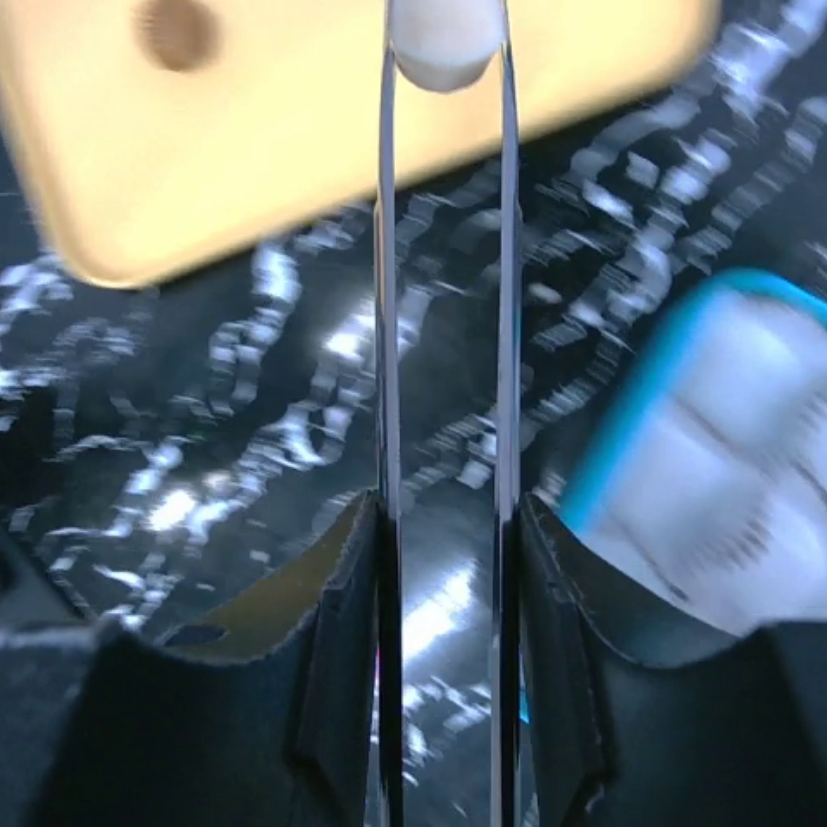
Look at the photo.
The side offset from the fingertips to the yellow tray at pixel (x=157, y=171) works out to 0.135 m left.
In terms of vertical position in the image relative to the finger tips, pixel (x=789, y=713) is further down.
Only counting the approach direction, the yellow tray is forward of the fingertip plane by 0.206 m.
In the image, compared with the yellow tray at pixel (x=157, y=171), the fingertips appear lower.
